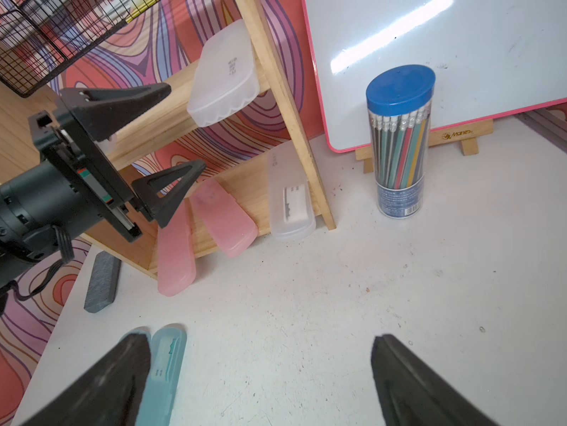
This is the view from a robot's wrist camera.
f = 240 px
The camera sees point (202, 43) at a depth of 482mm.
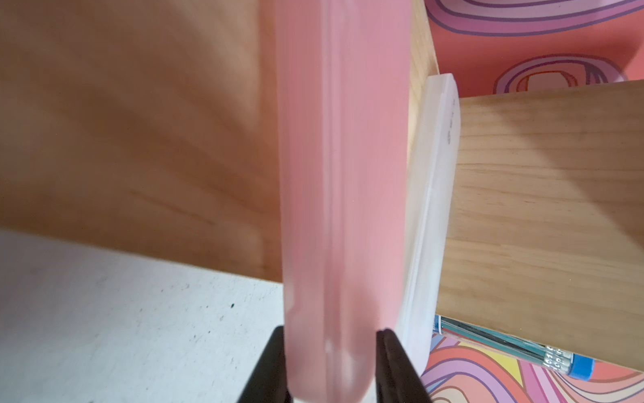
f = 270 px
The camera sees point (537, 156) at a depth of 212mm.
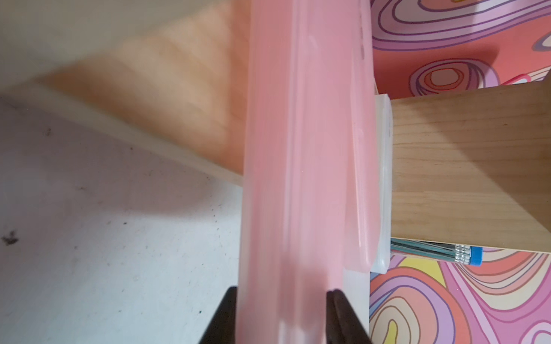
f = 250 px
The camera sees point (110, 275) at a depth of 115mm.
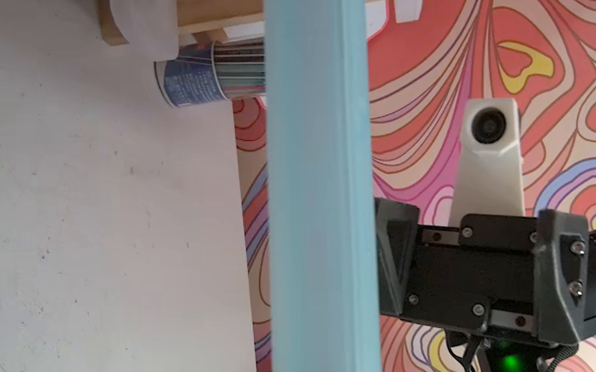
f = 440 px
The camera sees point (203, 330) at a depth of 564mm.
